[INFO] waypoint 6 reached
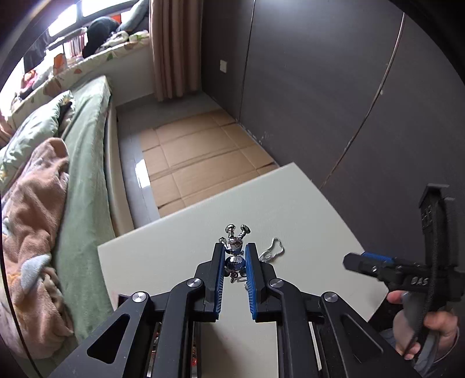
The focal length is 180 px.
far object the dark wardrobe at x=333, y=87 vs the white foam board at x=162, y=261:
The dark wardrobe.
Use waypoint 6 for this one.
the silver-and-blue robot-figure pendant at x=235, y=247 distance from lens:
12.8 cm.
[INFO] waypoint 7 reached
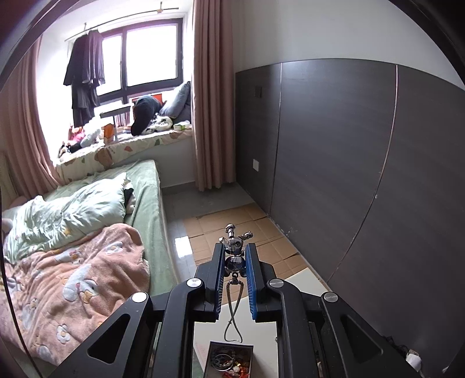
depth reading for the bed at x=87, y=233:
61.3 cm.
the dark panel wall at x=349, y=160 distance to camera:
66.6 cm.
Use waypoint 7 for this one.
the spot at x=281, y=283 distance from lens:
7.6 cm.
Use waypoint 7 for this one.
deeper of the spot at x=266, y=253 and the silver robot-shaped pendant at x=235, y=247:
The spot at x=266, y=253.
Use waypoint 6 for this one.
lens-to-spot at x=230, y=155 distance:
101.1 cm.
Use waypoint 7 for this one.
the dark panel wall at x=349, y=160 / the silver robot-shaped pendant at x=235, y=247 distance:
77.7 cm.
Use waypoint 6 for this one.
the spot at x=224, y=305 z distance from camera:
22.9 cm.
